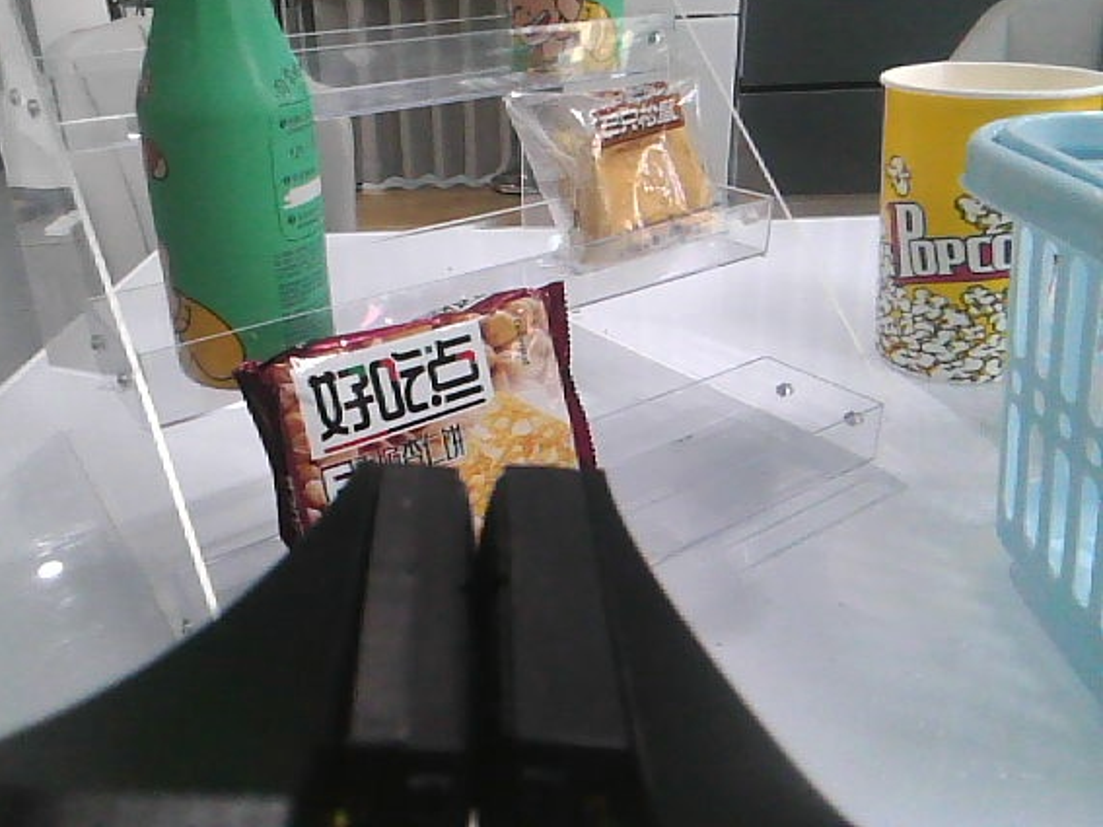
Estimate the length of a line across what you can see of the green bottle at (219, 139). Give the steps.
True size ≈ 6.5 cm
Edge pixels: (143, 150), (316, 126)
Apparent size = √((316 - 143)² + (150 - 126)²) = 175 px
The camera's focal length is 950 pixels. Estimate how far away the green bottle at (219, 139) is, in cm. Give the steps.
Depth = focal length · true size / apparent size = 950 · 6.5 / 175 = 35.3 cm
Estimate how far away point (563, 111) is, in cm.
47.1
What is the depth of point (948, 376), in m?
0.580
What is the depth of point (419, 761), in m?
0.072
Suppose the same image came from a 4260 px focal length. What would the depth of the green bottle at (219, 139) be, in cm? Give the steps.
Depth = focal length · true size / apparent size = 4260 · 6.5 / 175 = 158.2 cm
